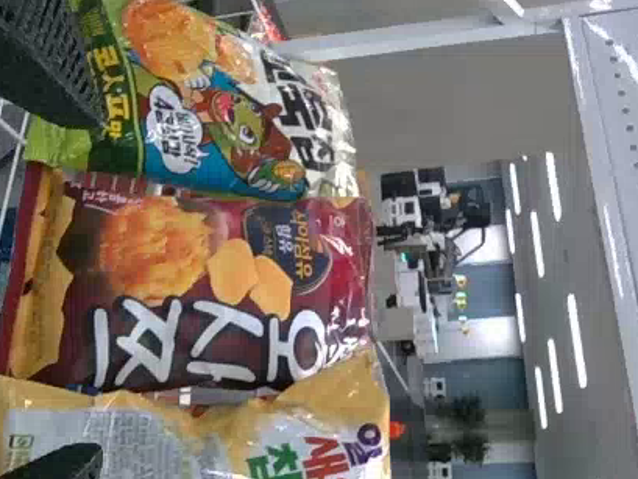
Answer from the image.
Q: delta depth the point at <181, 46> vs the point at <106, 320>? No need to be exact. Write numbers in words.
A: ten centimetres
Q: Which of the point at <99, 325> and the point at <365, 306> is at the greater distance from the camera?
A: the point at <365, 306>
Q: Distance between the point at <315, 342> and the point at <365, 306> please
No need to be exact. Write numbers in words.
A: six centimetres
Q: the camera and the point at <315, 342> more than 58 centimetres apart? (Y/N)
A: N
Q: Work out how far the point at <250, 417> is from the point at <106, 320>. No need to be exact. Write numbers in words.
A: ten centimetres
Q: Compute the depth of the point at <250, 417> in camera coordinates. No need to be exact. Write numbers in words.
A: thirty-four centimetres
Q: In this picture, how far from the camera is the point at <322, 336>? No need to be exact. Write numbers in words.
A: forty-one centimetres
